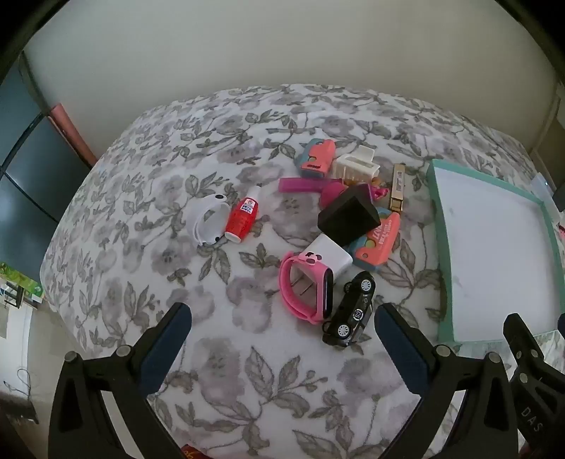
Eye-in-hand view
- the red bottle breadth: 0.03 m
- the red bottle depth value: 0.25 m
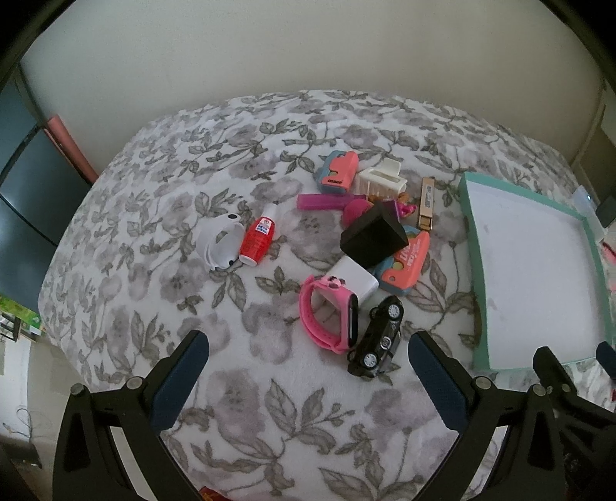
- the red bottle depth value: 0.25 m
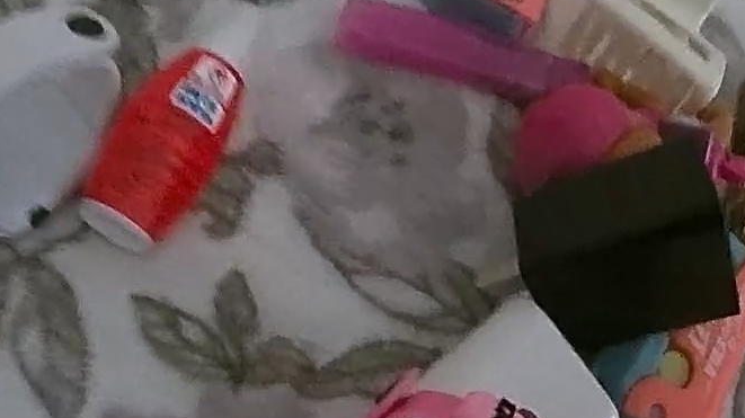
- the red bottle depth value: 0.17 m
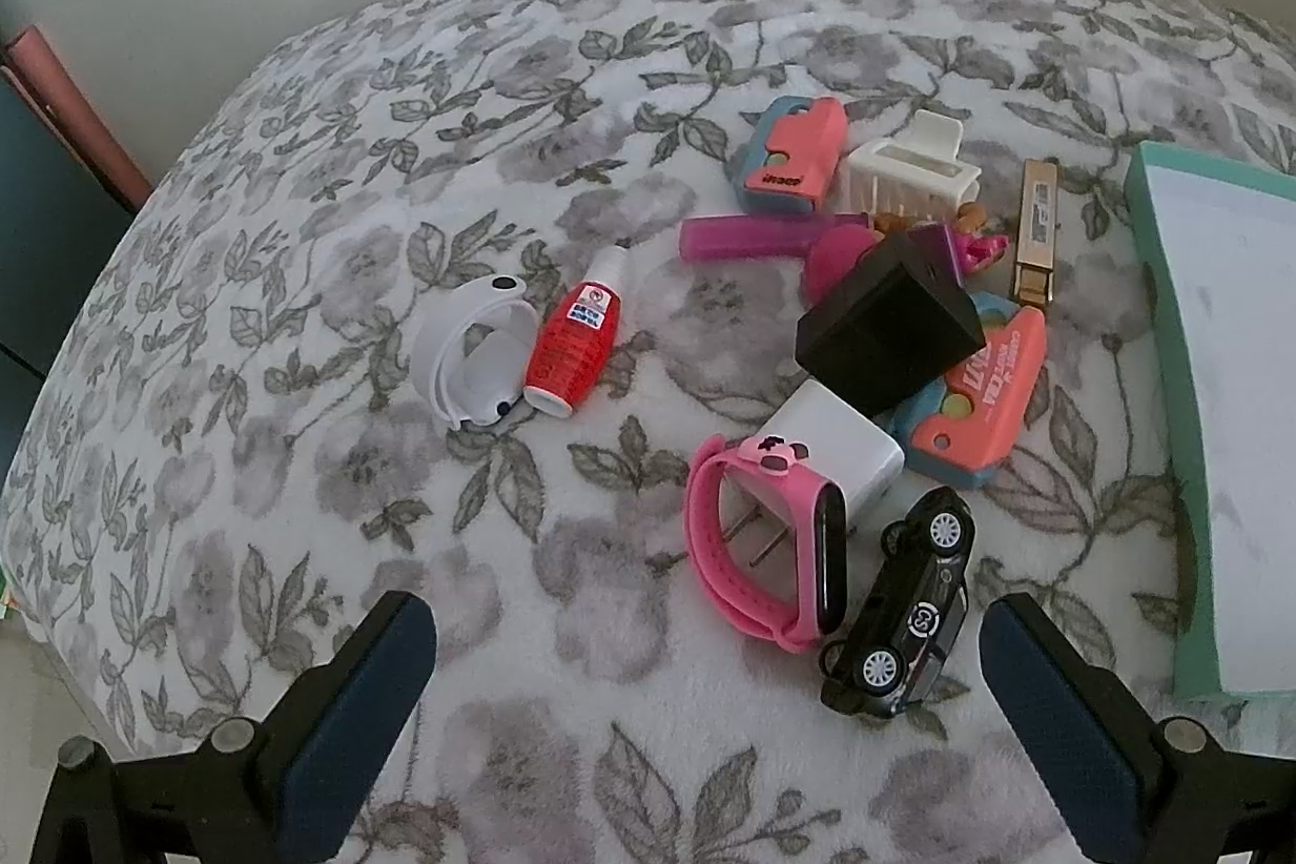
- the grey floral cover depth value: 0.18 m
